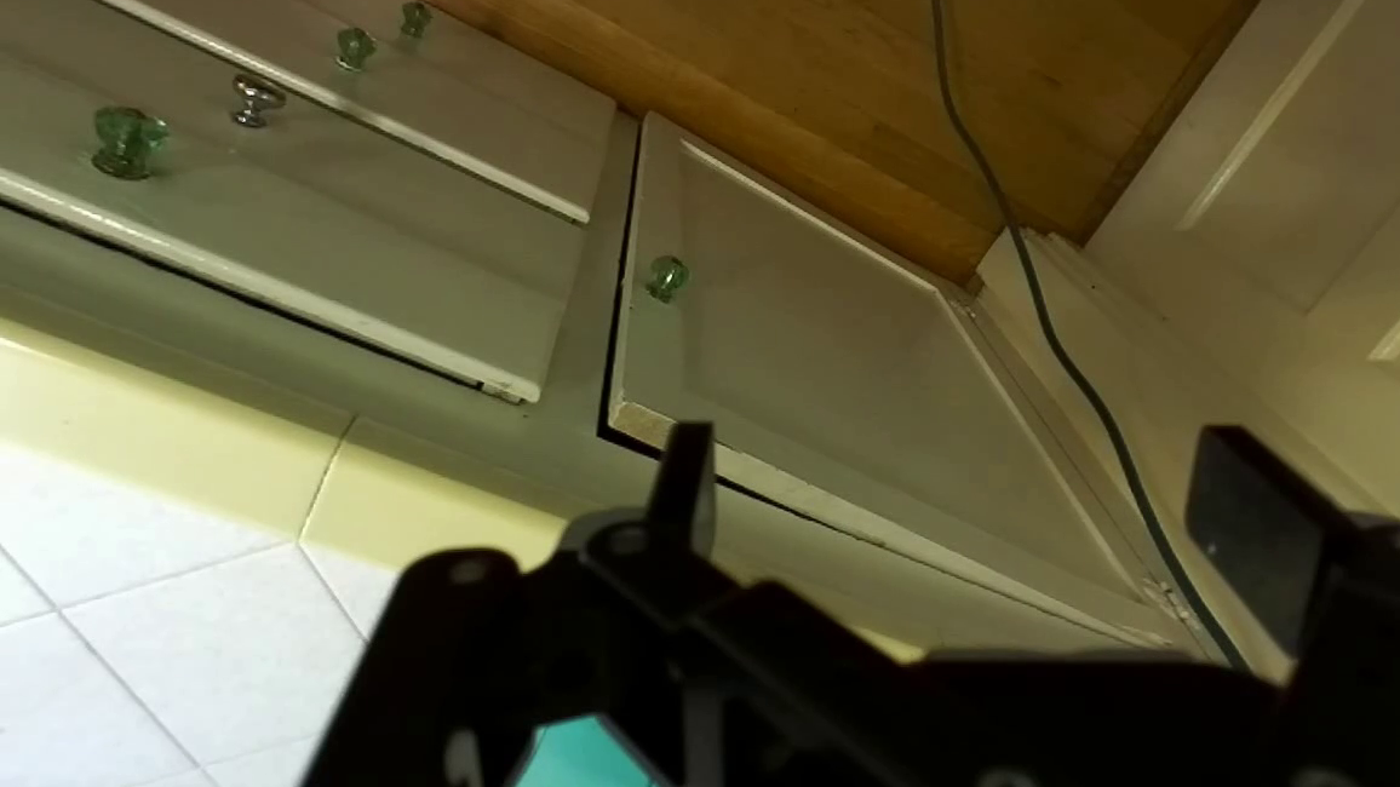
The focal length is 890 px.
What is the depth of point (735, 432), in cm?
54.4
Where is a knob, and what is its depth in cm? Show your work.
Position in the image: (131, 135)
Edge pixels: (107, 173), (139, 110)
Size in the image = √((139 - 107)² + (173 - 110)²) = 71 px
Physical size ≈ 3.4 cm
Depth = focal length × physical size / size in the image = 890 × 3.4 / 71 = 42.6 cm
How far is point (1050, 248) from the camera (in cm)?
131.2
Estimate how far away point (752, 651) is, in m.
0.088
